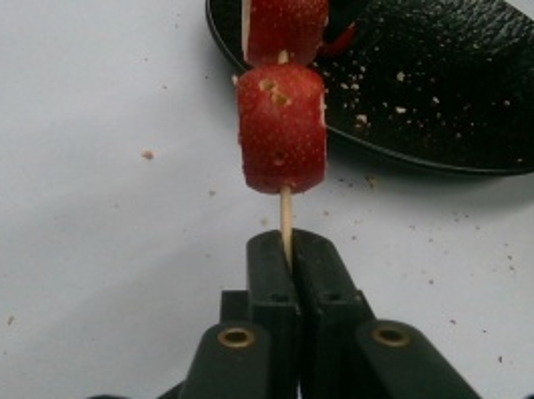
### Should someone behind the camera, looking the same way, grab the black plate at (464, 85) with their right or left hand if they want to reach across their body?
left

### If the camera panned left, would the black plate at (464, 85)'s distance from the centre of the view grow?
yes

